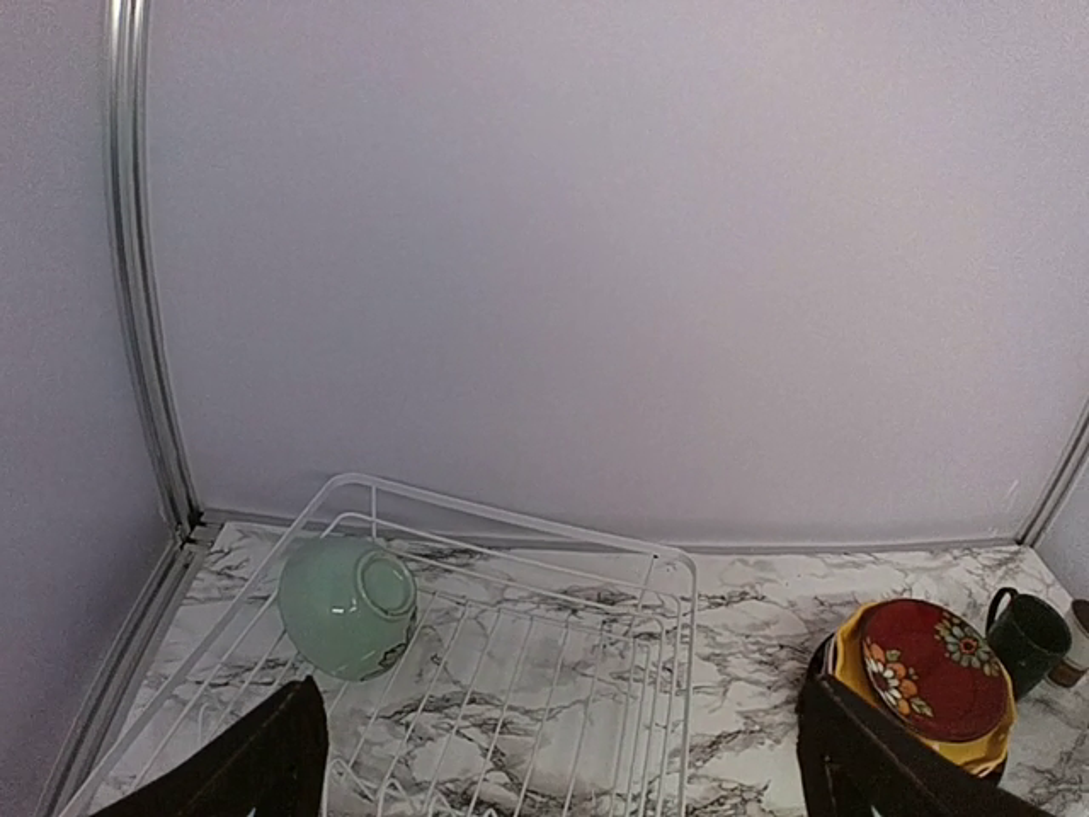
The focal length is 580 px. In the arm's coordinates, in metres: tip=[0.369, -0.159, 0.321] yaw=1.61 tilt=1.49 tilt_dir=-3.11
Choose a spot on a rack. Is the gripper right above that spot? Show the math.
Rack: pixel (535, 697)
Where the gripper would land: below the picture
Gap right in the picture ≈ 0.025 m
Gap up in the picture ≈ 0.215 m
Picture right, in the arm's axes = (cos(yaw), sin(yaw)) = (cos(1.61), sin(1.61)) = (-0.039, 0.999)
Picture up, in the arm's axes = (-sin(yaw), cos(yaw)) = (-0.999, -0.039)
Move = gap right · picture right + gap up · picture up = 0.025 · (-0.039, 0.999) + 0.215 · (-0.999, -0.039) = (-0.216, 0.017) m
Goal = tip + move = (0.369, -0.159) + (-0.216, 0.017) = (0.153, -0.142) m
Distance to move = √((-0.216)² + 0.017²) = 0.217 m
Lined up (within 0.02 m)? 0.217 ≥ 0.02, so no
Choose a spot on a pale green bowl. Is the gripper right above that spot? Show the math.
Pale green bowl: pixel (346, 588)
Where the gripper would land: below the picture
Gap right in the picture ≈ -0.122 m
Gap up in the picture ≈ 0.216 m
Picture right, in the arm's axes = (cos(yaw), sin(yaw)) = (cos(1.61), sin(1.61)) = (-0.039, 0.999)
Picture up, in the arm's axes = (-sin(yaw), cos(yaw)) = (-0.999, -0.039)
Move = gap right · picture right + gap up · picture up = -0.122 · (-0.039, 0.999) + 0.216 · (-0.999, -0.039) = (-0.211, -0.130) m
Goal = tip + move = (0.369, -0.159) + (-0.211, -0.130) = (0.158, -0.289) m
Distance to move = √((-0.211)² + (-0.130)²) = 0.248 m
Lined up (within 0.02 m)? 0.248 ≥ 0.02, so no
